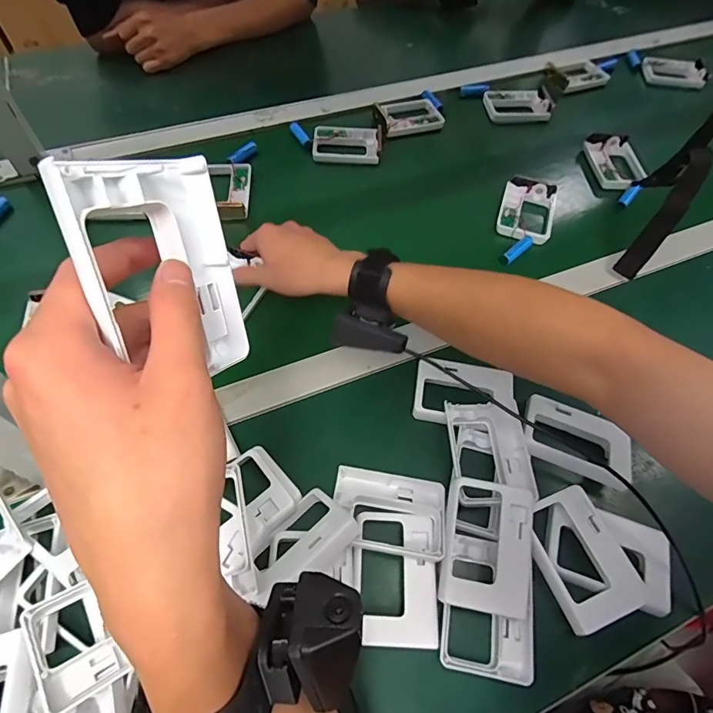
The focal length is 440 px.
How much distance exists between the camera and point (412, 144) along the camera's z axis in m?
0.681

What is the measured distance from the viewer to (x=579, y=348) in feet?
1.010

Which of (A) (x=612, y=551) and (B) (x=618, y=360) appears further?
(A) (x=612, y=551)

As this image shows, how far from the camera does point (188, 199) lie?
19.8 cm

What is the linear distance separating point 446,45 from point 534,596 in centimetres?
109.8

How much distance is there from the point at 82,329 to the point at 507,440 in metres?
0.347

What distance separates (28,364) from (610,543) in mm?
399

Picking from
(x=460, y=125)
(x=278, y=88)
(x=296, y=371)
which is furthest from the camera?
(x=278, y=88)

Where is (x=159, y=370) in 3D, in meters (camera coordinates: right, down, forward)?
(-0.068, 0.005, 0.152)

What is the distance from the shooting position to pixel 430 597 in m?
0.336

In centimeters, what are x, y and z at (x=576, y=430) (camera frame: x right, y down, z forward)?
(20.5, 6.9, 41.1)

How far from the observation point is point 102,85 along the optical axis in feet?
2.492

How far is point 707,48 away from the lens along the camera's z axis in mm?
796

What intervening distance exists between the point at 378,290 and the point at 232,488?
19.8cm

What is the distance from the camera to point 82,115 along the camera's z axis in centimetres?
77.1

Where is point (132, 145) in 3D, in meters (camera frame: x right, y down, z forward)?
(-0.320, -0.301, 0.627)

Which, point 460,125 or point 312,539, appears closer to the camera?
point 312,539

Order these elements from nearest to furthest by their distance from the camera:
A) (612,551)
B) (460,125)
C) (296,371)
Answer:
(612,551)
(296,371)
(460,125)

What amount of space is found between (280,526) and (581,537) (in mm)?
244

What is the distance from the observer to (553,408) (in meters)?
0.424

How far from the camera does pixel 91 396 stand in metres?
0.141

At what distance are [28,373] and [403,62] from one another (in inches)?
44.19

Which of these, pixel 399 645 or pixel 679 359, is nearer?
pixel 679 359
